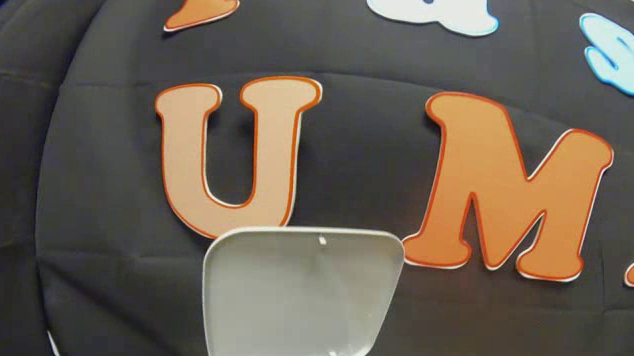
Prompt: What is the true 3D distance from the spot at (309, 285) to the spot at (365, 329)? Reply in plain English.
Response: 11.6 cm or so.

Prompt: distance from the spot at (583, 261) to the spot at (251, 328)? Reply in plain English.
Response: Close to 60.6 cm.

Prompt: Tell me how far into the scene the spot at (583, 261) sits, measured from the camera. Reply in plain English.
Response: Maybe 44.4 cm.

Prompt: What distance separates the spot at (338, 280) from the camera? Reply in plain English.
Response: Depth: 31.7 cm.

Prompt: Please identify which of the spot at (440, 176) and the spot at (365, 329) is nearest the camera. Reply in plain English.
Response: Going with the spot at (365, 329).

